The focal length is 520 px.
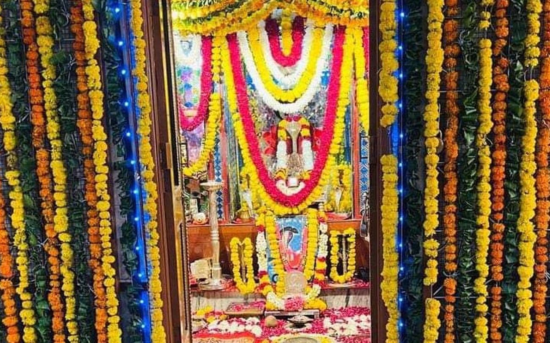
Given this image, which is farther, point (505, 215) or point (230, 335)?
point (230, 335)

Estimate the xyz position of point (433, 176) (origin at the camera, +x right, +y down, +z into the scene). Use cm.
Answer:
(70, 2, 229)

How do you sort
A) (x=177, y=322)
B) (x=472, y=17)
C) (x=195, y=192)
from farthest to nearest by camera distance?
(x=195, y=192) → (x=177, y=322) → (x=472, y=17)

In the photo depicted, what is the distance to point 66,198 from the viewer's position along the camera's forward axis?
241cm

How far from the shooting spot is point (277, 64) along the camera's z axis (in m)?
4.55

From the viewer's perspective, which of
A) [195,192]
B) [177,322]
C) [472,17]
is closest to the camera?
[472,17]

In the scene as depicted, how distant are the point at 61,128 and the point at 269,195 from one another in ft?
8.21

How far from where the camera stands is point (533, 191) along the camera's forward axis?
226 centimetres

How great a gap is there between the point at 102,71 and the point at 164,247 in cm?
88

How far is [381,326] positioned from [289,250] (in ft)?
6.96

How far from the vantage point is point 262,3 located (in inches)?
165

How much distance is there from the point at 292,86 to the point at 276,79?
160 mm

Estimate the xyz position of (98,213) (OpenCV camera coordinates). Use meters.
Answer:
(-0.82, 0.20, 2.40)

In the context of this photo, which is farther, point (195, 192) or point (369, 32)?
point (195, 192)

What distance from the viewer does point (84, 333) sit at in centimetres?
249

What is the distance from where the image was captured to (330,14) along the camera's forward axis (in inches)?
169

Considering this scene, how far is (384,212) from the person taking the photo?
238cm

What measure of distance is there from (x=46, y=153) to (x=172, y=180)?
0.59m

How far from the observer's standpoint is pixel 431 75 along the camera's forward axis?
221cm

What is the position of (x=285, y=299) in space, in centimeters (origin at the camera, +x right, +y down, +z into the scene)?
(9, 110, 443)

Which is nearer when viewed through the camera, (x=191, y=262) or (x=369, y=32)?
(x=369, y=32)

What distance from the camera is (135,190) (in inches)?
95.1

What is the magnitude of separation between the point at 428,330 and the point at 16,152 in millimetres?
2084
